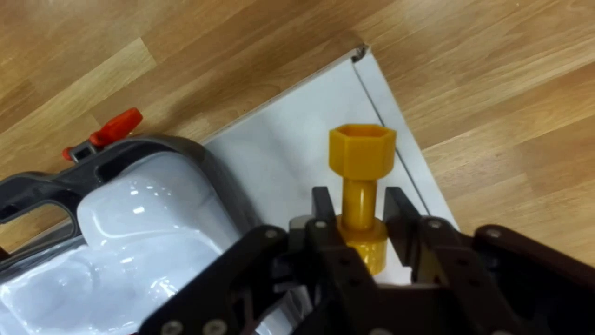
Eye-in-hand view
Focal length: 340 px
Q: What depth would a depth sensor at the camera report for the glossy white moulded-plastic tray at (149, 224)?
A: 158mm.
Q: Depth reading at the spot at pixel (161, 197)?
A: 155mm.
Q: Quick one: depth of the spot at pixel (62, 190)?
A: 191mm.
